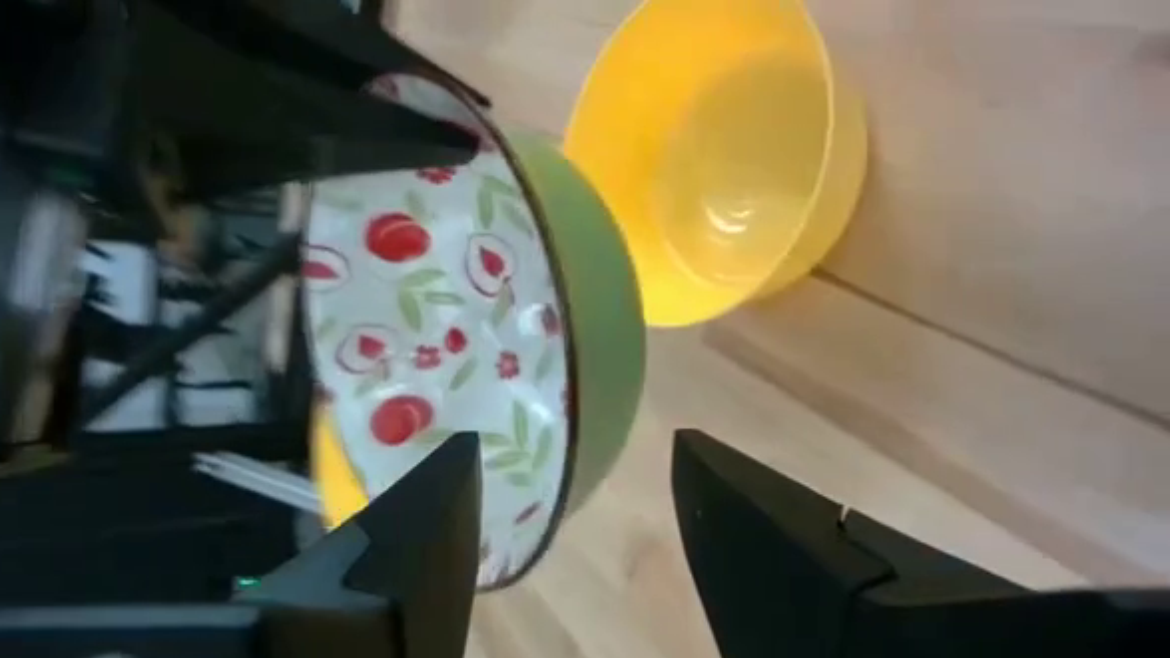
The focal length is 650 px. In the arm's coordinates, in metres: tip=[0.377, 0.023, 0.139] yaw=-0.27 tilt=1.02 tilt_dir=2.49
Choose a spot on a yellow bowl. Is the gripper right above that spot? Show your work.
Yellow bowl: at (716, 146)
Going straight down, the gripper lands at: (986, 412)
Error right in the picture ≈ -0.097 m
Error up in the picture ≈ 0.100 m
Picture right, in the arm's axes = (cos(yaw), sin(yaw)) = (cos(-0.27), sin(-0.27)) = (0.964, -0.267)
Picture up, in the arm's axes = (-sin(yaw), cos(yaw)) = (0.267, 0.964)
Move = error right × picture right + error up × picture up = -0.097 × (0.964, -0.267) + 0.100 × (0.267, 0.964) = (-0.067, 0.122) m
New position = tip + move = (0.377, 0.023) + (-0.067, 0.122) = (0.310, 0.145) m
Distance to move = √((-0.067)² + 0.122²) = 0.139 m
Lined up (within 0.02 m)? 0.139 ≥ 0.02, so no
